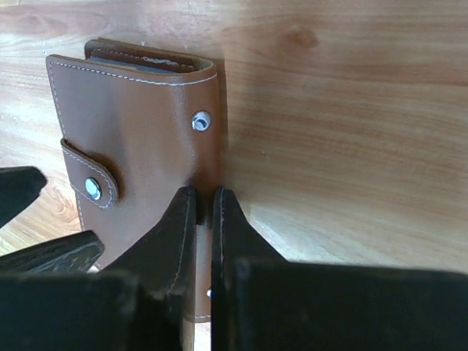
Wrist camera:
Query: Robot, how far are your fingertips from the leather seen at 130,99?
Result: 4.1 centimeters
